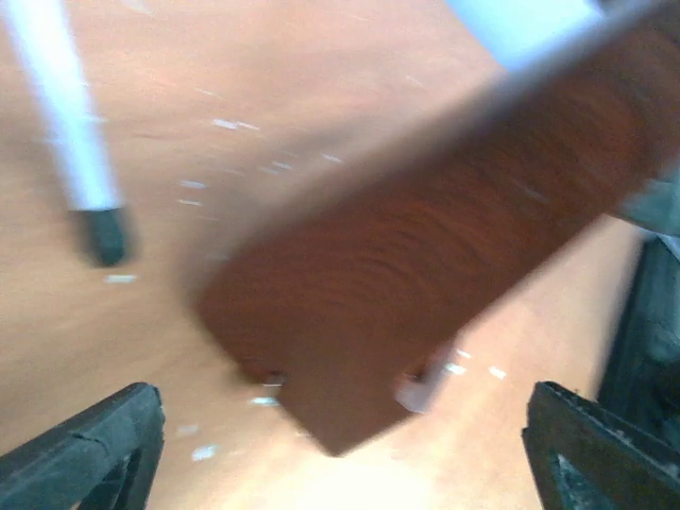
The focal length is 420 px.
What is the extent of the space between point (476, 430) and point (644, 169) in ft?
0.67

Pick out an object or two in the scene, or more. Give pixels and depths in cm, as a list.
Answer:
- metronome [425,256]: 12.0 cm

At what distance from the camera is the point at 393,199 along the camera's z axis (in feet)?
0.38

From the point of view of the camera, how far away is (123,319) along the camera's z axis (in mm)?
178

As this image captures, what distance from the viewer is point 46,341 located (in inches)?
6.28

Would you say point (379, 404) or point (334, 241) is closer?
point (334, 241)

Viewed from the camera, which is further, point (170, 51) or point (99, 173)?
point (170, 51)

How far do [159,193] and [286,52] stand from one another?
18.4 cm

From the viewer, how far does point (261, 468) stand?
178 millimetres

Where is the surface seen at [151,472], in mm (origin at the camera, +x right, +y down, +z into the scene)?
(-41, 48, 91)

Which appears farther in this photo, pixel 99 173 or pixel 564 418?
pixel 99 173

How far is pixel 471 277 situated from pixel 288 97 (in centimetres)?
23.9

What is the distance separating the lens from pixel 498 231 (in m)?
0.11

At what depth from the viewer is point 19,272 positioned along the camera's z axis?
0.17m

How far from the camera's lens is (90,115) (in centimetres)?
21.5

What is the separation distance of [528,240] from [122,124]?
21.2 cm

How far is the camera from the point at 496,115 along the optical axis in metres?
0.10

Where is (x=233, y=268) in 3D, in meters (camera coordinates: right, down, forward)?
(-0.040, 0.005, 0.162)
